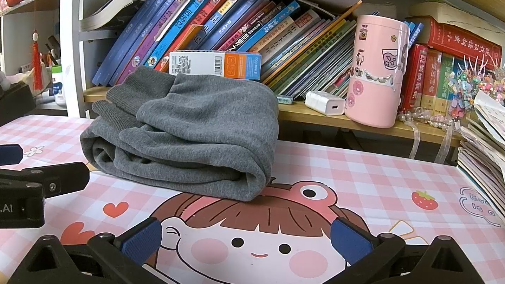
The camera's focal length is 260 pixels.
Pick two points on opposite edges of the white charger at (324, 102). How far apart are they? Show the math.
Physical size ≈ 6.6 cm
Edge pixels: (305, 96), (344, 110)
Apparent size = √((344 - 305)² + (110 - 96)²) = 41 px
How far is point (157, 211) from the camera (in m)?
0.226
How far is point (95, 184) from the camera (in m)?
0.255
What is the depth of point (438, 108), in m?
0.427
